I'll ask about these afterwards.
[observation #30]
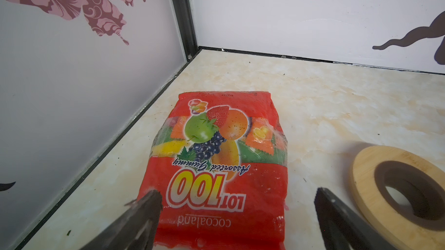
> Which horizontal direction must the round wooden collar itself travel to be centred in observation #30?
left
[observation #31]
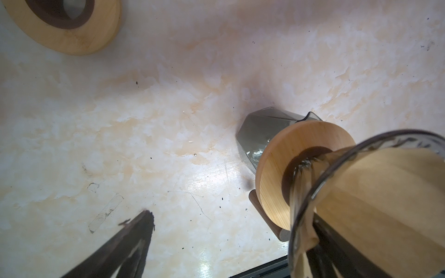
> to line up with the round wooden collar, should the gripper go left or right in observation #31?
right
